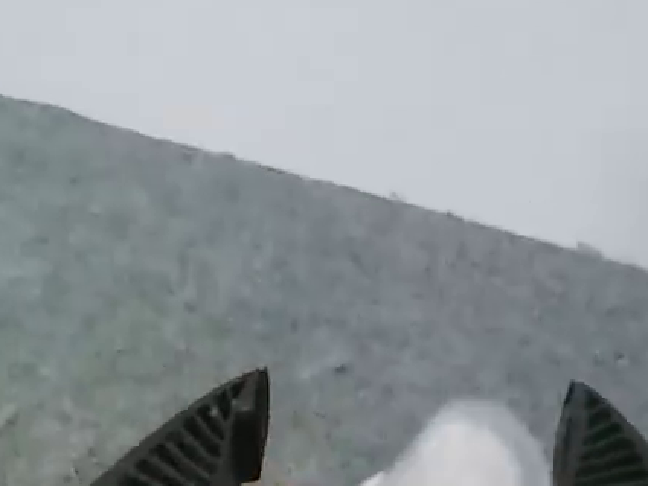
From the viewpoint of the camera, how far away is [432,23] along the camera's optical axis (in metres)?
0.37

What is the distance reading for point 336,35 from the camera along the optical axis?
1.313 ft

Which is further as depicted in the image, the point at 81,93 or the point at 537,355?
the point at 81,93

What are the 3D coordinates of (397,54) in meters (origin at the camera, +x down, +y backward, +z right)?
(-0.108, -0.395, 0.042)

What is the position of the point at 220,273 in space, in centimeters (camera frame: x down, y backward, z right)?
(1.7, -37.9, -5.7)

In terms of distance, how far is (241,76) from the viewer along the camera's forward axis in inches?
17.32

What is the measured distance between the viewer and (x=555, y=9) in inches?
13.60

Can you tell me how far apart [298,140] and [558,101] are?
16.6 cm

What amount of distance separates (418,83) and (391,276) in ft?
0.38

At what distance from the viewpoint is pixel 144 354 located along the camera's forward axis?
33.6 centimetres

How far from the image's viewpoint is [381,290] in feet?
1.24

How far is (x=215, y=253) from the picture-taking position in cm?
39.1

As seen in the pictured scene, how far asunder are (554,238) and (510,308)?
0.263ft

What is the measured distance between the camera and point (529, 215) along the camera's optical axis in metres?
0.43

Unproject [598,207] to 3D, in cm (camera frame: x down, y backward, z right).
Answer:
(-2.1, -41.0, 16.6)

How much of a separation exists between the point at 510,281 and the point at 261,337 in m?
0.15

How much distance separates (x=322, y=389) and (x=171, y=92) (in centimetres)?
24.0

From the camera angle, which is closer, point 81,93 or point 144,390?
point 144,390

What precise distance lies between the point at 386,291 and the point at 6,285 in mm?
198

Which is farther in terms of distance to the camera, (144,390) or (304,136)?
(304,136)

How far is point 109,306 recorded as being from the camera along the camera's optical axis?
355 millimetres
